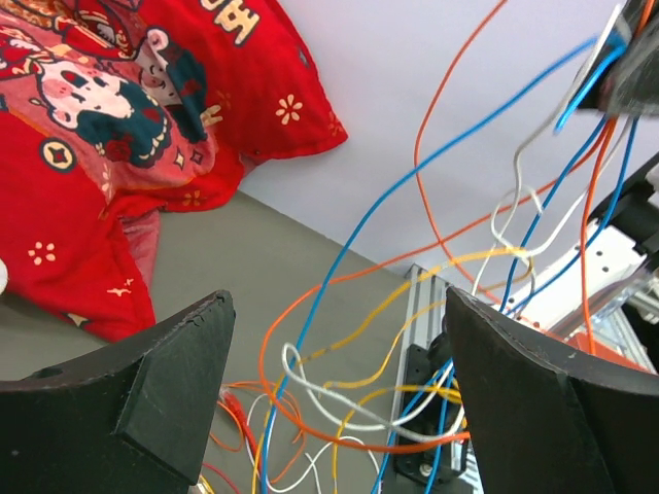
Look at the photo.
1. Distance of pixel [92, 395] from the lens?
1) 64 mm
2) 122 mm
1
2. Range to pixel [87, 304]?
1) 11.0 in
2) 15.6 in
2
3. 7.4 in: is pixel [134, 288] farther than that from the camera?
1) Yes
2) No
1
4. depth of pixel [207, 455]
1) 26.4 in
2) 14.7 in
2
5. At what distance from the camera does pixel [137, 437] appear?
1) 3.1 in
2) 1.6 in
1
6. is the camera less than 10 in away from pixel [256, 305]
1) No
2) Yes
1
